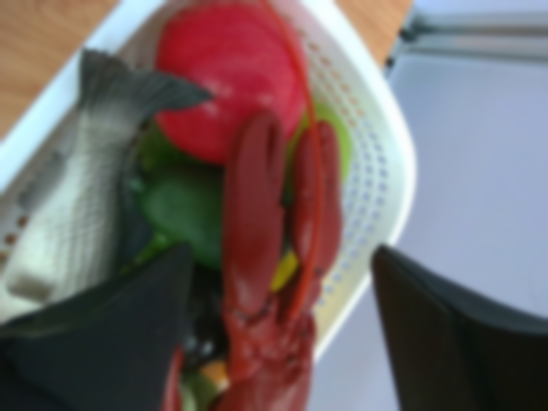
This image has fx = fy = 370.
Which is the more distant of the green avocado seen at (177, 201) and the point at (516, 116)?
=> the point at (516, 116)
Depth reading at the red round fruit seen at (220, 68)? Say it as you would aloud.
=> six inches
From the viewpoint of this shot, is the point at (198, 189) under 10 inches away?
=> yes
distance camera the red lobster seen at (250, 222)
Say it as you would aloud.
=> six inches
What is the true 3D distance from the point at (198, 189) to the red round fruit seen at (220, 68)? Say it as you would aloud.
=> two inches
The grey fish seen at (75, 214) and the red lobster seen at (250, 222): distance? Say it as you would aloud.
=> three inches
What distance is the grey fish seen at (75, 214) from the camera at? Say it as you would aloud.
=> six inches
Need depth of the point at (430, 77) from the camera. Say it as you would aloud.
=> fourteen inches
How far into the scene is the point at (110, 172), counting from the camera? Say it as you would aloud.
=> six inches
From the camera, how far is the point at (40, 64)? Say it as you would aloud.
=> seven inches
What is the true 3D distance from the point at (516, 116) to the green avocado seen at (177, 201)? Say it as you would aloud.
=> eleven inches
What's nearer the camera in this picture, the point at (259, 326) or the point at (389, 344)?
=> the point at (389, 344)
